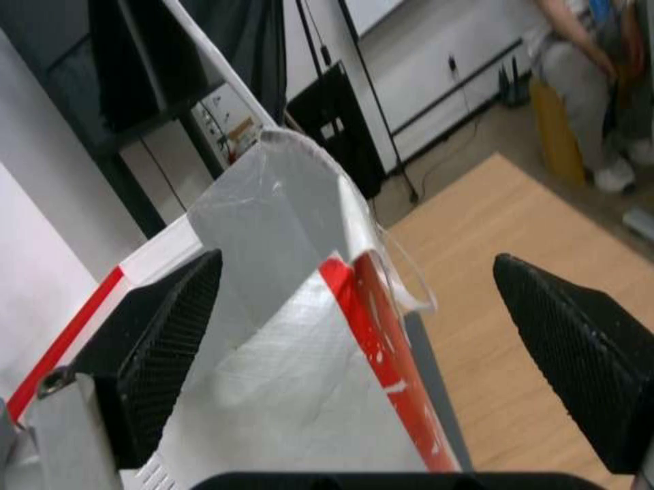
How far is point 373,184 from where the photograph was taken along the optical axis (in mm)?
2734

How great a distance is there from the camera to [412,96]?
259.3 cm

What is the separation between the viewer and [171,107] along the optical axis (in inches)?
34.92

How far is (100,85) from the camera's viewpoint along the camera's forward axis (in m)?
0.711

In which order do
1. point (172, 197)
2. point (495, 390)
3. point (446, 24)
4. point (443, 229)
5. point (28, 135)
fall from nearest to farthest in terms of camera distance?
point (495, 390) < point (443, 229) < point (28, 135) < point (172, 197) < point (446, 24)

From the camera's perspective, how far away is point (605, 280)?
34.8 centimetres

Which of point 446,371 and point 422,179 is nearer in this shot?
point 446,371

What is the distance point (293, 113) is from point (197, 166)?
1455mm

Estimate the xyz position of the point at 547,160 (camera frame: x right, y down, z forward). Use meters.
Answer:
(1.130, -0.342, 1.690)

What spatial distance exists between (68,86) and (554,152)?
6.155 feet

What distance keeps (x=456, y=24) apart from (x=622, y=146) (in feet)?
4.615

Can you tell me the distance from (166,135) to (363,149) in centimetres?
178.8

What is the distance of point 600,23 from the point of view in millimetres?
1232

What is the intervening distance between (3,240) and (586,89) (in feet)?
6.020

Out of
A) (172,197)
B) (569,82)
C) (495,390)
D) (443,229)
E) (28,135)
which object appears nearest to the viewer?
(495,390)

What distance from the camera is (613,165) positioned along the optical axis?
1.403 meters

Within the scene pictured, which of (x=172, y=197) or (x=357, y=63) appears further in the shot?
(x=357, y=63)

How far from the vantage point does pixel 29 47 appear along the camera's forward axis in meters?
0.603

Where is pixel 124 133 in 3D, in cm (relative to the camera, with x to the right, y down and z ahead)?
(-45.4, -19.4, 72.8)

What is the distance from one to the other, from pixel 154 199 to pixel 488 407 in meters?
0.860

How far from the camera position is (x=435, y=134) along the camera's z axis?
268.0cm

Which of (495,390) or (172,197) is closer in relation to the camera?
(495,390)

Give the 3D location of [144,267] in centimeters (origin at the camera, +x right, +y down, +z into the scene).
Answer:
(-18.8, 1.4, 33.5)
